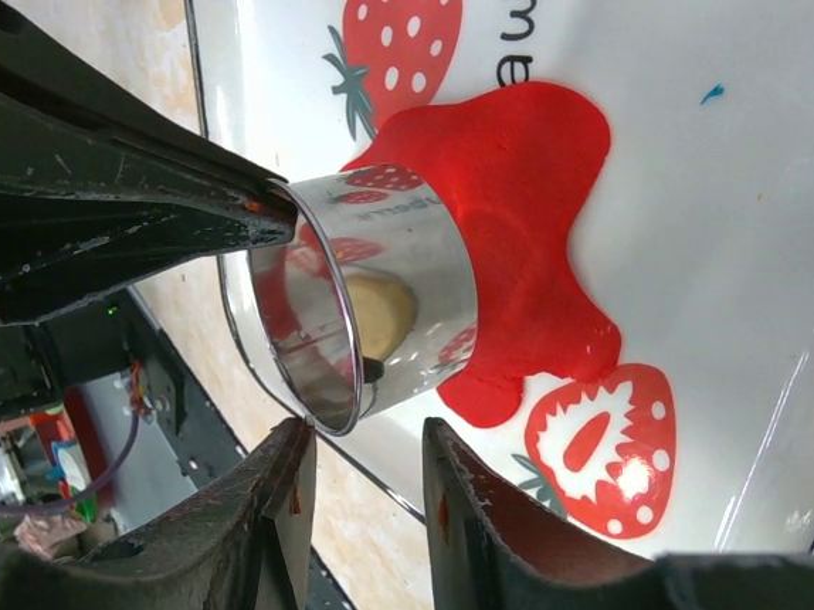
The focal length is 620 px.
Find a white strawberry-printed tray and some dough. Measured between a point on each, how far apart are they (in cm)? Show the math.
White strawberry-printed tray: at (772, 220), depth ≈ 12.1 cm
Dough: at (379, 294), depth ≈ 14.0 cm
Offset in the image plane ≈ 7.9 cm
Depth offset = 14.0 - 12.1 = 1.9 cm
Straight-line distance = √(offset in the image plane² + depth offset²) = √(7.9² + 1.9²) = 8.1 cm
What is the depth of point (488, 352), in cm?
19.4
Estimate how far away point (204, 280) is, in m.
0.373
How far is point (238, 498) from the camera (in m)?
0.092
